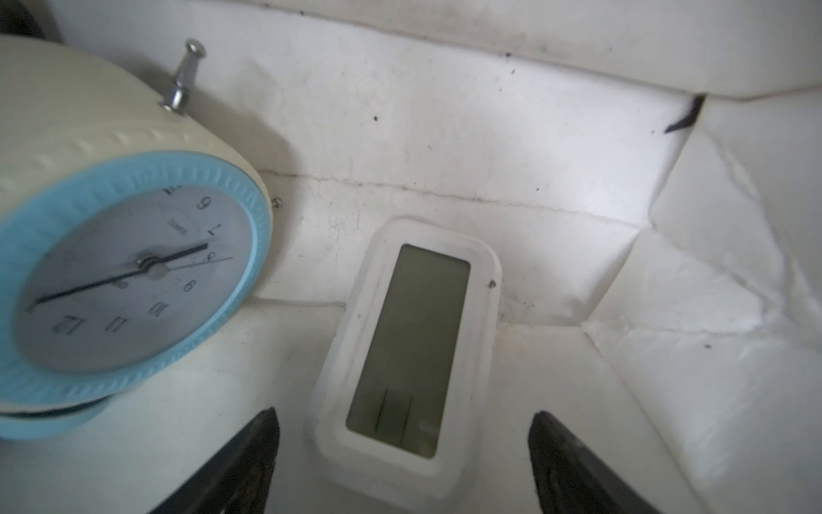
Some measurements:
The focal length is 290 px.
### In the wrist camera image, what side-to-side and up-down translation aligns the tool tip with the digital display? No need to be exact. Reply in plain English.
Roughly 0cm to the right and 2cm up.

